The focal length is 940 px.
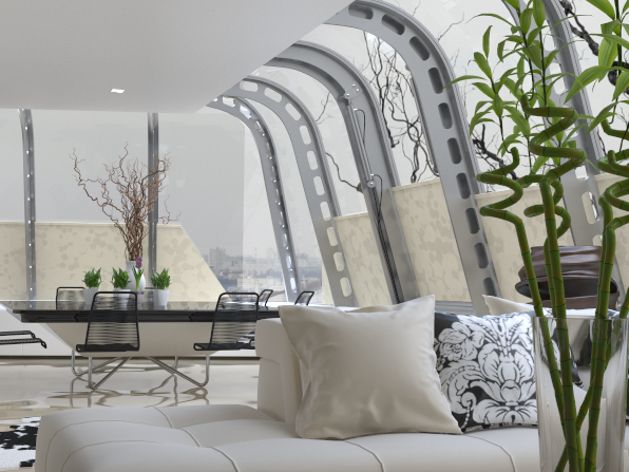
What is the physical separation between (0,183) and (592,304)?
8624 mm

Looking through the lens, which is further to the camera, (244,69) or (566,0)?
(244,69)

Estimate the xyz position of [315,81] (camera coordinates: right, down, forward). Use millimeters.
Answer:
(4, -1608, 9751)

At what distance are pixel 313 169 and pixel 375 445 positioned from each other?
26.2ft

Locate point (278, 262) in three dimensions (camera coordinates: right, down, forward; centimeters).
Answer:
(-48, 35, 1239)

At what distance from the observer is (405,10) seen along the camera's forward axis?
744 cm

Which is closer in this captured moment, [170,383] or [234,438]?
[234,438]

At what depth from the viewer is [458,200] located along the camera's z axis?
7.68 m

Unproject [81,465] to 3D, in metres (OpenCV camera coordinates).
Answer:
(-0.69, 0.68, 2.75)

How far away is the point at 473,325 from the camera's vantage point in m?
3.56

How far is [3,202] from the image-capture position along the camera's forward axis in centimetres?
1181

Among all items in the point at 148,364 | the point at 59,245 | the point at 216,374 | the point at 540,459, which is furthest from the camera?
the point at 59,245

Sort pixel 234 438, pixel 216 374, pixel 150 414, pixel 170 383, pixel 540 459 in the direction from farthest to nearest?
1. pixel 216 374
2. pixel 170 383
3. pixel 150 414
4. pixel 234 438
5. pixel 540 459

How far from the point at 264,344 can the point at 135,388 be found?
5042mm

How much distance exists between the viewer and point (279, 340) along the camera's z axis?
3.78 m

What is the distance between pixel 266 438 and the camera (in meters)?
3.20

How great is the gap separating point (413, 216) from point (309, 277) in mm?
3431

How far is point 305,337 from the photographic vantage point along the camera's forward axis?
3462 mm

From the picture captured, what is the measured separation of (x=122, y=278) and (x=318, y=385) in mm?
5793

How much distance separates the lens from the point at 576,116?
1924 mm

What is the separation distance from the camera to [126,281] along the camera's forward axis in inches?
348

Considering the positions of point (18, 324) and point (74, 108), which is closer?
point (74, 108)

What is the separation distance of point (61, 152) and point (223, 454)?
950 cm
